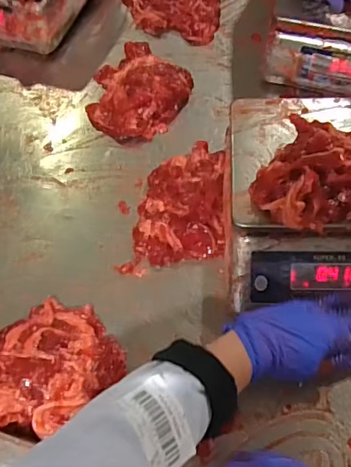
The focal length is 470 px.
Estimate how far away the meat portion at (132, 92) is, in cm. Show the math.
Edges: (148, 45), (93, 127)
True size ~ 15.2 cm
Apparent size = sqrt((148 - 93)**2 + (127 - 45)**2) = 99 px
Depth = focal length * true size / apparent size = 470 * 15.2 / 99 = 72.2 cm
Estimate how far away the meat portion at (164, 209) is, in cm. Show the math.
Edges: (197, 142), (196, 261)
True size ~ 15.8 cm
Apparent size = sqrt((197 - 196)**2 + (261 - 142)**2) = 119 px
Depth = focal length * true size / apparent size = 470 * 15.8 / 119 = 62.4 cm
